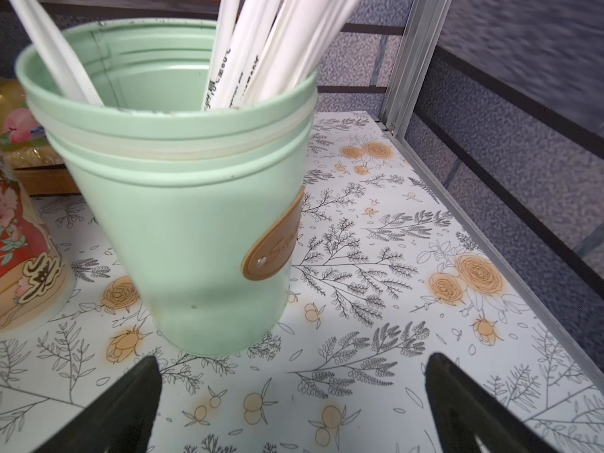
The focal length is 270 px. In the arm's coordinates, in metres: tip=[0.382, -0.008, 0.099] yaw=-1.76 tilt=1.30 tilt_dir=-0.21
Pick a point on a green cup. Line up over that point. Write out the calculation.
Green cup: at (185, 222)
Where the gripper would land: (281, 432)
Offset right in the picture ~ -0.041 m
Offset up in the picture ~ 0.035 m
Picture right, in the arm's axes = (cos(yaw), sin(yaw)) = (cos(-1.76), sin(-1.76)) = (-0.188, -0.982)
Picture up, in the arm's axes = (-sin(yaw), cos(yaw)) = (0.982, -0.188)
Move = offset right * picture right + offset up * picture up = -0.041 * (-0.188, -0.982) + 0.035 * (0.982, -0.188) = (0.042, 0.034) m
Goal = tip + move = (0.382, -0.008) + (0.042, 0.034) = (0.424, 0.026) m
Distance to move = sqrt(0.042**2 + 0.034**2) = 0.054 m
Lined up before the move (within 0.02 m)? 0.054 >= 0.02, so no
